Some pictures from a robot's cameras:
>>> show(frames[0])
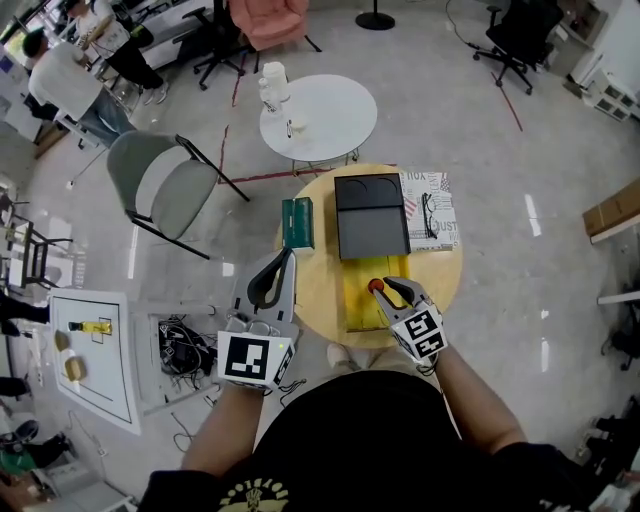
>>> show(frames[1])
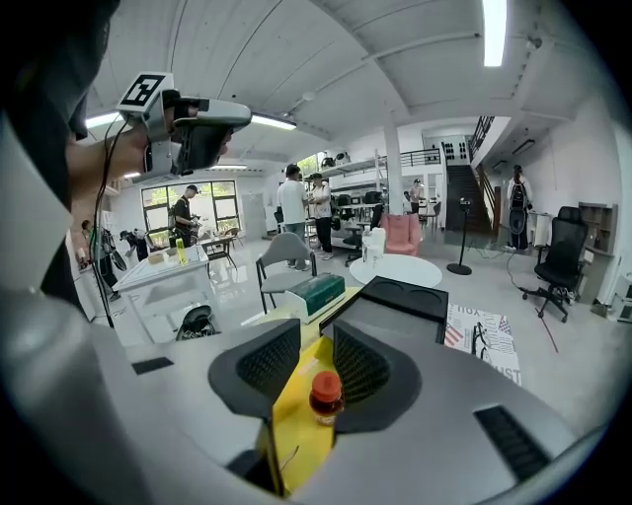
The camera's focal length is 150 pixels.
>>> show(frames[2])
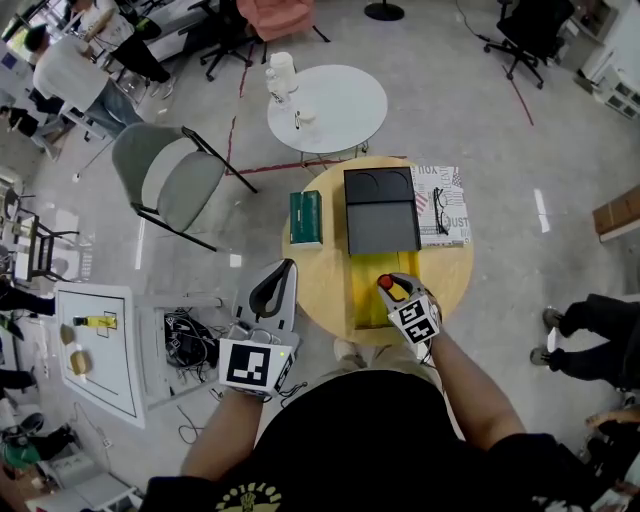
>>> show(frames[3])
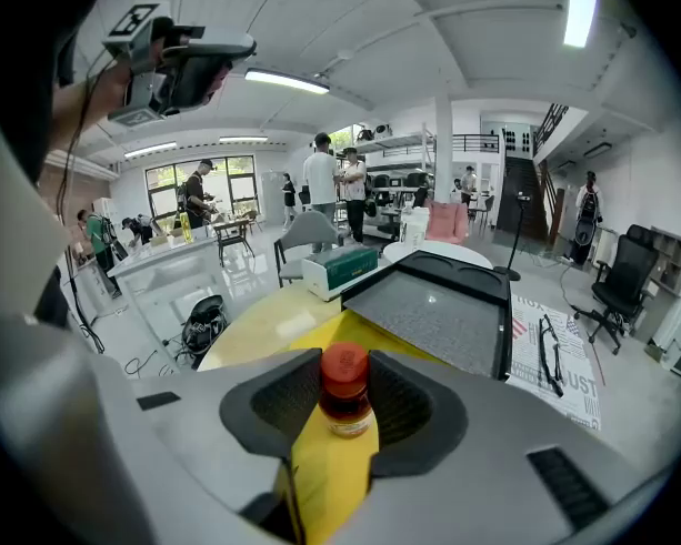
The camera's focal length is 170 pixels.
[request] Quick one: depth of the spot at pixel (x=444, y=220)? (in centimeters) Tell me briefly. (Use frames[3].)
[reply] Roughly 209 centimeters from the viewpoint.
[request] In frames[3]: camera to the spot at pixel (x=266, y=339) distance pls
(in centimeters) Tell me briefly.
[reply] 25 centimeters, roughly.
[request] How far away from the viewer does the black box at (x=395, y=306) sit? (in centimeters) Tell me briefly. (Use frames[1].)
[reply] The camera is 31 centimeters from the black box at (x=395, y=306).
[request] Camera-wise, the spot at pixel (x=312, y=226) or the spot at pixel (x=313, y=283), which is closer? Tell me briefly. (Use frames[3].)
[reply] I'd say the spot at pixel (x=313, y=283).
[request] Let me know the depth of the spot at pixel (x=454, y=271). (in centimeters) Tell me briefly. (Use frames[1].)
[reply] 183 centimeters.
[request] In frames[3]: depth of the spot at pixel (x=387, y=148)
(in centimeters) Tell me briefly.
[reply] I'd say 282 centimeters.
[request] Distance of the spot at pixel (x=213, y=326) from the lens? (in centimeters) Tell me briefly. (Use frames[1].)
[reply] 112 centimeters, roughly.
